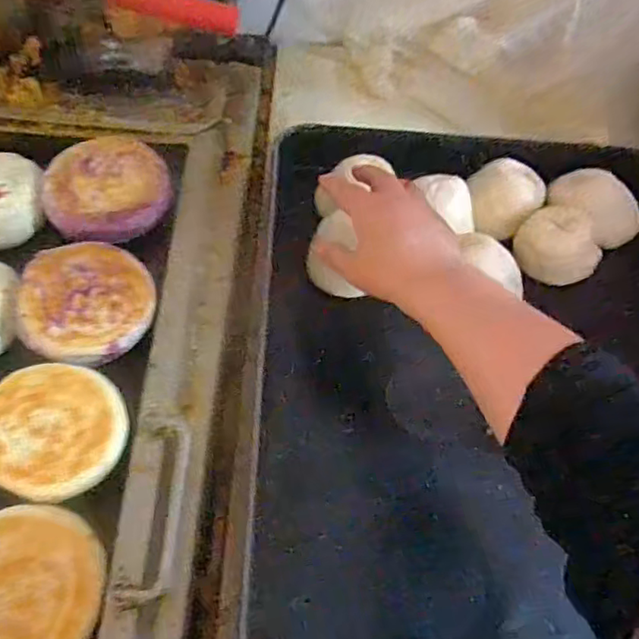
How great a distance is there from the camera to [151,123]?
0.57 metres

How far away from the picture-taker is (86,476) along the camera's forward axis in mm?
374

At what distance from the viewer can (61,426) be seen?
15.39 inches

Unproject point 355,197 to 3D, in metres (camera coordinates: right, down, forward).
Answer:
(0.025, -0.095, 0.497)

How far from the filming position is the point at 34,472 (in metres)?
0.37

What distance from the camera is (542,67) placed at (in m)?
0.75

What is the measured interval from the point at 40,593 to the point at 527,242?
1.797 feet

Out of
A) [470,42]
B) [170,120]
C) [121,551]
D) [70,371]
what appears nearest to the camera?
[121,551]

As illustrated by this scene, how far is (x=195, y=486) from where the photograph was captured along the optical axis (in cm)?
40.9

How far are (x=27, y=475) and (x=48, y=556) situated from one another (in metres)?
0.06

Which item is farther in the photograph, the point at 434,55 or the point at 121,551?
the point at 434,55

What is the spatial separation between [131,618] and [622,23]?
0.76m

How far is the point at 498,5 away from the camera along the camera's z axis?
0.72 metres

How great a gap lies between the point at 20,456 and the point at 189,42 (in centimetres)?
46.1

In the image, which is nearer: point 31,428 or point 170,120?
point 31,428

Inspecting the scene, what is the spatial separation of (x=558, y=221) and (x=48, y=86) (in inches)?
20.62

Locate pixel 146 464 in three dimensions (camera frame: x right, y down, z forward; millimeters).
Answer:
(-123, 102, 395)

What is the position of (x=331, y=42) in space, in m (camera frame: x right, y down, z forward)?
(0.007, -0.335, 0.775)

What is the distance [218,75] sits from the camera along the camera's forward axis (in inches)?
24.18

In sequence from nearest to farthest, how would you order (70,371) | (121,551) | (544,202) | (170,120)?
(121,551)
(70,371)
(170,120)
(544,202)

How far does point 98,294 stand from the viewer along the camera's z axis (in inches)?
17.73

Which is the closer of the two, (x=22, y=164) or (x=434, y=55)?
(x=22, y=164)

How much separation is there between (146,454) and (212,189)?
27.4 centimetres
